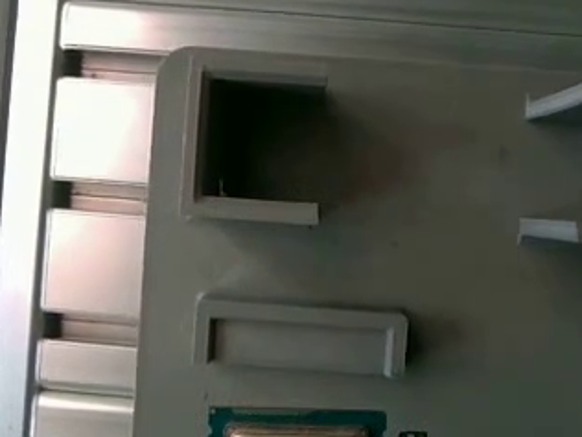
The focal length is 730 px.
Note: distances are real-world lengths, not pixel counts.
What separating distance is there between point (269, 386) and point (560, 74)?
4.85 inches

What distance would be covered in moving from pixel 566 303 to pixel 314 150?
8.5 centimetres

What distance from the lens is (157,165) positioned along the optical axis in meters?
0.212

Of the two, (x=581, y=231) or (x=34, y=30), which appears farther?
(x=34, y=30)

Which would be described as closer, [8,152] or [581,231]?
[581,231]

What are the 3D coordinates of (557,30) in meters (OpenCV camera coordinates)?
(0.080, -0.056, 0.220)

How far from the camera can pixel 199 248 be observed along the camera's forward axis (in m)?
0.212

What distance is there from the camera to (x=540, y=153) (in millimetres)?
214

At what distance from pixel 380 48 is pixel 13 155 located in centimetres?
11.6

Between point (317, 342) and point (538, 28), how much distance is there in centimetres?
11.4

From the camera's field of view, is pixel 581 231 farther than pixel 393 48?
No

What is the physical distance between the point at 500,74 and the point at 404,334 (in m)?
0.080

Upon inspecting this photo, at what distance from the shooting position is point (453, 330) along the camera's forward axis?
0.215 m

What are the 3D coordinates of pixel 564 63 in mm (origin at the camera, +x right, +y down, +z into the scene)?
(81, -46, 220)

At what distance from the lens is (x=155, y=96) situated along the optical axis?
0.212m

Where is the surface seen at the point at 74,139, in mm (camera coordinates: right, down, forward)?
(-66, -24, 217)

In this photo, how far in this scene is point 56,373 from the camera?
0.722 feet

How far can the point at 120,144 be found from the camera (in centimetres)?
21.8

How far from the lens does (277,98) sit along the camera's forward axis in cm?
20.9

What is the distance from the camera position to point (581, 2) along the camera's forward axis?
220 mm
